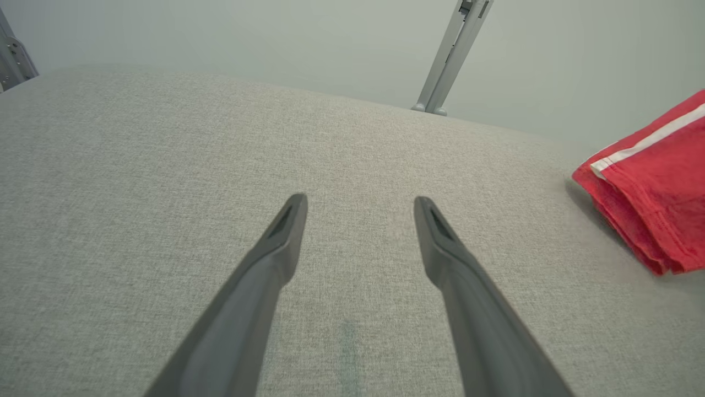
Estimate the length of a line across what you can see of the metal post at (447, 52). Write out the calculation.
Actual span ~ 6.9 cm
Edge pixels: (438, 49), (465, 60)
Span in pixels = sqrt((465 - 438)**2 + (60 - 49)**2) = 29 px
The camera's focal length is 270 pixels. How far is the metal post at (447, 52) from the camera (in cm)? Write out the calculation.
Depth = focal length * actual span / span in pixels = 270 * 6.9 / 29 = 64.2 cm
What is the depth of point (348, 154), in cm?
26.9
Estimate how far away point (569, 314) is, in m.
0.20
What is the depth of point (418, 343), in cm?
16.2
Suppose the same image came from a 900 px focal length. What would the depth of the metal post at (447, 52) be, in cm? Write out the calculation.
Depth = focal length * actual span / span in pixels = 900 * 6.9 / 29 = 214.1 cm
